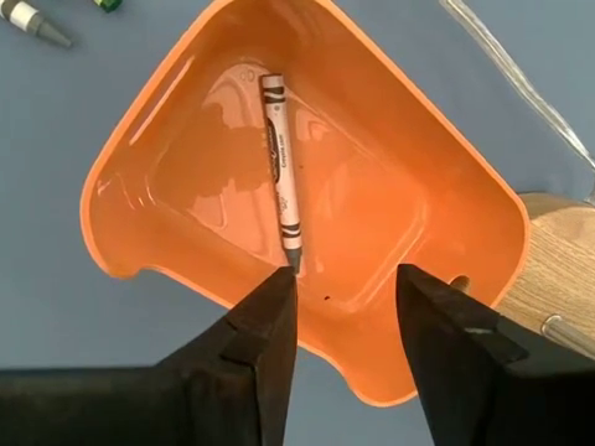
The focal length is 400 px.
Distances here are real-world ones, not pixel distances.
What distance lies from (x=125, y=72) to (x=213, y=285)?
0.09 m

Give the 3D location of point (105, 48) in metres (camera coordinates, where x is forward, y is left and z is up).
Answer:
(0.154, 0.072, 0.066)

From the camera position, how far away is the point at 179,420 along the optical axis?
3.7cm

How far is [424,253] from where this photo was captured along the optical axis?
0.672 ft

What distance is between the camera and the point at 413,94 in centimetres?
13.1

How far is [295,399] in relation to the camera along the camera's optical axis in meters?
0.23

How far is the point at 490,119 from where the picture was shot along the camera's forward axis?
210 mm

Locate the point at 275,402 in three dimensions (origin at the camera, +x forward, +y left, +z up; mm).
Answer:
(76, 4, -34)

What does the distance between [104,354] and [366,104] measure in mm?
162

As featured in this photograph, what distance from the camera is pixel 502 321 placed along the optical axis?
7.2 cm

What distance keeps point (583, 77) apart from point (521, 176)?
63 millimetres

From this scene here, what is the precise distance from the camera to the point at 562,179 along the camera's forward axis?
0.773ft

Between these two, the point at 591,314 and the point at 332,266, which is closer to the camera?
the point at 332,266

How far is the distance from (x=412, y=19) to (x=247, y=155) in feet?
0.32

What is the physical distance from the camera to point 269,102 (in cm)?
16.9

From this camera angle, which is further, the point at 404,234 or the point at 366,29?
the point at 404,234

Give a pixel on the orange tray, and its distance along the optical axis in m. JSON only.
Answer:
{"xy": [108, 203], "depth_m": 0.122}

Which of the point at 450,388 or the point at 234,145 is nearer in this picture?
the point at 450,388
